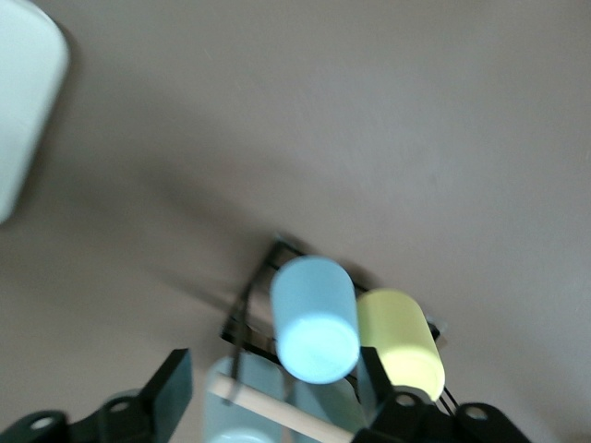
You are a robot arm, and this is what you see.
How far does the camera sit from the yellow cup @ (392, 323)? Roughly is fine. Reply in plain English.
The yellow cup @ (392, 323) sits 29 centimetres from the camera.
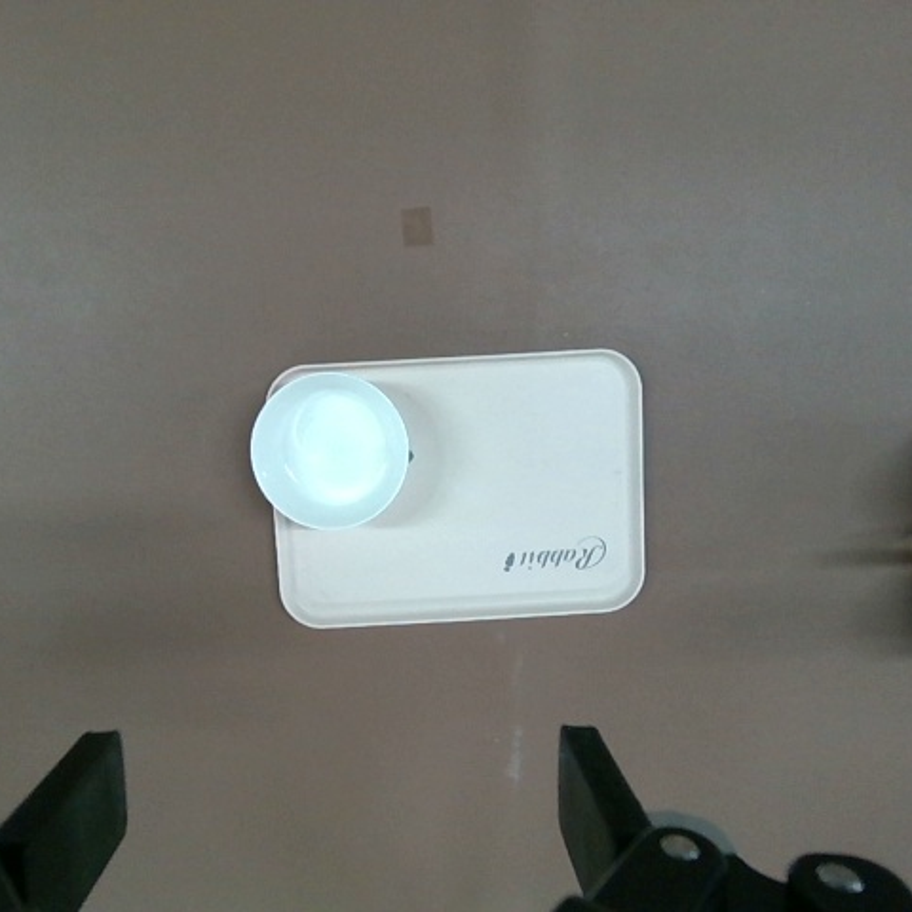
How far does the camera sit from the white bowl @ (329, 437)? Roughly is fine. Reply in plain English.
The white bowl @ (329, 437) sits 59 centimetres from the camera.
